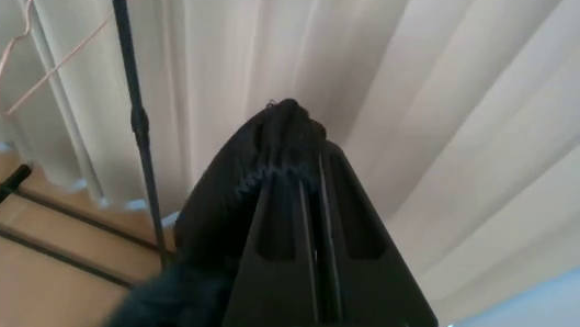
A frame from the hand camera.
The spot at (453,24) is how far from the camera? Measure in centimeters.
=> The depth is 55.7 centimeters.
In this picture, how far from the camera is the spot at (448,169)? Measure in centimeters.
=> The camera is 77.0 centimeters from the spot at (448,169).
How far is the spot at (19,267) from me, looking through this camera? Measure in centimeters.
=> The camera is 122.9 centimeters from the spot at (19,267).
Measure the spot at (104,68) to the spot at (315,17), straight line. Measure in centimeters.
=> Best guess: 63.1 centimeters.
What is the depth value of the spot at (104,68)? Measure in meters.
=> It's 0.939 meters away.
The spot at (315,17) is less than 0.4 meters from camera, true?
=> No.
